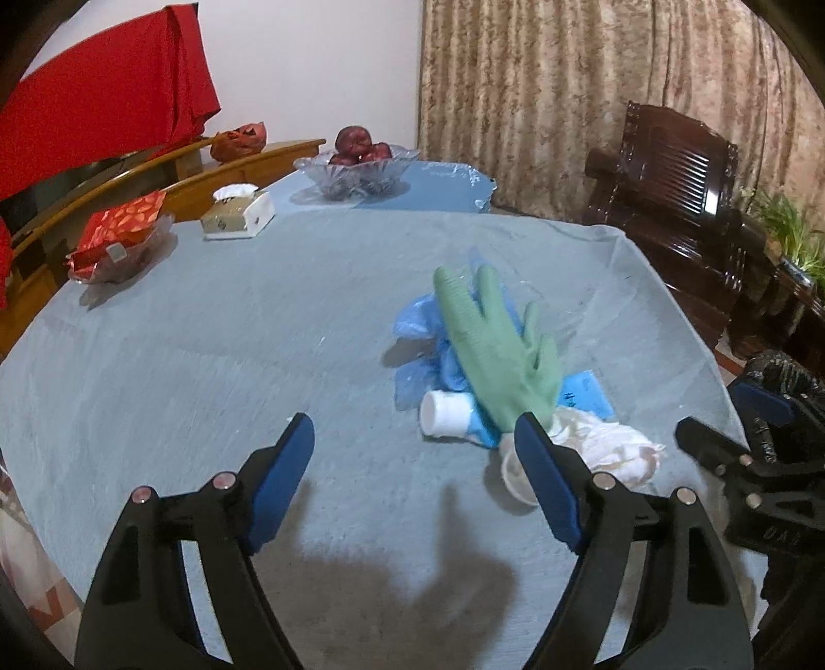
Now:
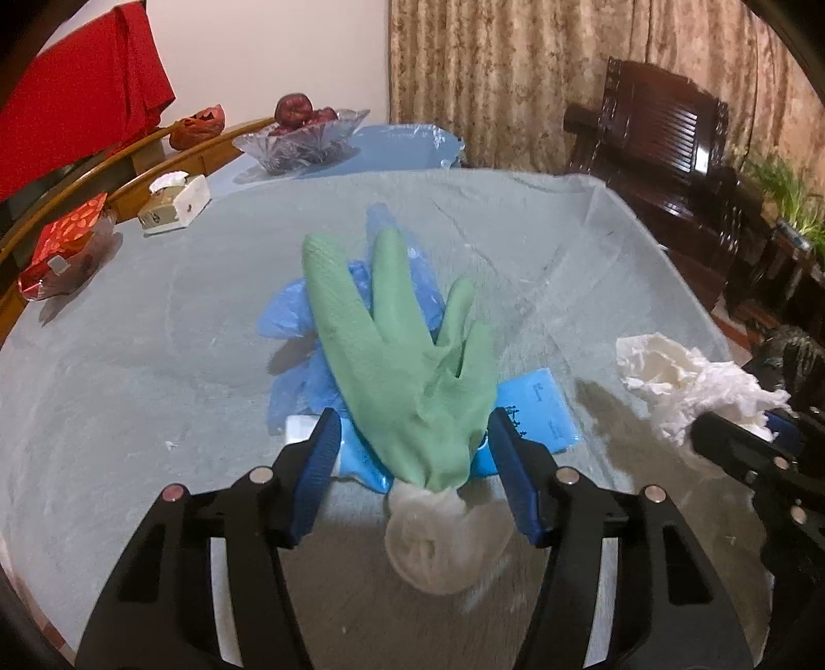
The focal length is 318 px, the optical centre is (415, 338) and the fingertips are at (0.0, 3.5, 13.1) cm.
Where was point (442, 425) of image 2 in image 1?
[533, 395]
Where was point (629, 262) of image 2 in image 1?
[643, 300]
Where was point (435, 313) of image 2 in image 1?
[517, 327]
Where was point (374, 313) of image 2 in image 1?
[487, 323]
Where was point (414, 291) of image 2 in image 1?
[506, 311]
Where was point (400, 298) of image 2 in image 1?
[500, 314]
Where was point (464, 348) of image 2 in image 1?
[539, 351]
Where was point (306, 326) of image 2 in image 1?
[434, 330]
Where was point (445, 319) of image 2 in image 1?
[526, 331]
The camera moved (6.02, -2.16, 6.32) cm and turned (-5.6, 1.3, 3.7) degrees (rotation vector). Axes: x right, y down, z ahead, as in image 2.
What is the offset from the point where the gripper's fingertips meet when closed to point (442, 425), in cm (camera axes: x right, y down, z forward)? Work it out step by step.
Match in image 1: (533, 395)
Lens distortion: too large to triangulate
Estimated depth ≈ 11.9 cm
Right of the camera = (x - centre x) · depth / focal length = (442 - 415) · 11.9 / 318 = 1.0 cm
Down from the camera = (y - centre y) · depth / focal length = (425 - 338) · 11.9 / 318 = 3.3 cm
From the fingertips = (right, down, depth) - fingertips = (1.0, 3.3, 11.9) - (0.0, 3.5, 13.1) = (1.0, -0.2, -1.2) cm
Between the fingers? yes
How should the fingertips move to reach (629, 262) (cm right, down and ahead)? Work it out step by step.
Match in image 1: (643, 300)
Lens distortion: too large to triangulate
Estimated depth ≈ 23.7 cm
Right of the camera ≈ 19.7 cm
Down from the camera ≈ -7.0 cm
From the fingertips = (right, down, depth) - fingertips = (19.7, -7.0, 23.7) - (0.0, 3.5, 13.1) = (19.7, -10.5, 10.6) cm
Between the fingers? no
